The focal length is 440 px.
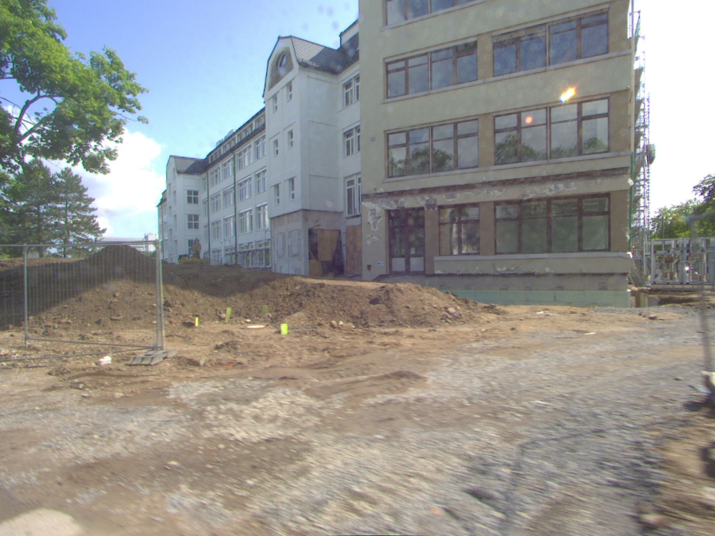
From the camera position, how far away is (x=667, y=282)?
2044cm

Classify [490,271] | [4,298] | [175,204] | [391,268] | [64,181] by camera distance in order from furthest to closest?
1. [175,204]
2. [64,181]
3. [391,268]
4. [490,271]
5. [4,298]

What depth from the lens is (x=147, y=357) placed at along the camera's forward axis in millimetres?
7674

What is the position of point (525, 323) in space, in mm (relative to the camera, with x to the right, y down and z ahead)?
(4743, 1494, 12172)

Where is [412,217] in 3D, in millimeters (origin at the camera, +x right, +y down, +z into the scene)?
(3654, -3243, 29115)

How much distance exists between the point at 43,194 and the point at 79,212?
5431 millimetres

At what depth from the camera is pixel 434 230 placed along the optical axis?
918 inches

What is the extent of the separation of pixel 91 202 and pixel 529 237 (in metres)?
65.6

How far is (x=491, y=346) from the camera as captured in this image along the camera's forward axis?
8894 millimetres

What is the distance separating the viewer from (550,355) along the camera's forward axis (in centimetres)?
779

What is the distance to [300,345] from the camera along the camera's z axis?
353 inches

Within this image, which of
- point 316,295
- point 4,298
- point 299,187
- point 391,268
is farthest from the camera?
point 299,187

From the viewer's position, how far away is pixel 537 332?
10.4m

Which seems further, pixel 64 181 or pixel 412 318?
pixel 64 181

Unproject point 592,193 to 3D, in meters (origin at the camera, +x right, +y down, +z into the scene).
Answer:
(10.57, -3.22, 19.32)

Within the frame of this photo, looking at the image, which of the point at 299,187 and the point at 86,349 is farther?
the point at 299,187

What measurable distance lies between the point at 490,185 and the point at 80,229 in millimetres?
63737

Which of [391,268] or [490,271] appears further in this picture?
[391,268]

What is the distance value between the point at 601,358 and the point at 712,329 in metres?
5.43

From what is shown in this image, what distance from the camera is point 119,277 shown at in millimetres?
13553

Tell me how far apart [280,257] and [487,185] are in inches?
884

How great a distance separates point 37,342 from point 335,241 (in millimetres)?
28786

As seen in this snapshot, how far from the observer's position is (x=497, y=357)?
7770 mm
